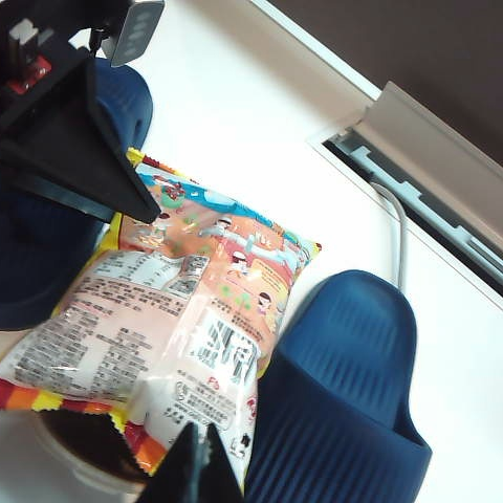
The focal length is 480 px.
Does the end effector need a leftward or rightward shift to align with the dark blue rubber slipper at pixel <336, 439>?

For the dark blue rubber slipper at pixel <336, 439>, it's right.

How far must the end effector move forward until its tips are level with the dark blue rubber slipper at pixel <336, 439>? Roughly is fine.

The dark blue rubber slipper at pixel <336, 439> is 98mm ahead.

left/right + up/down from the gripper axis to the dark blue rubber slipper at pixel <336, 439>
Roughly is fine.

The in-plane displacement from the gripper axis to the dark blue rubber slipper at pixel <336, 439> amounts to 56mm to the right and 131mm down.

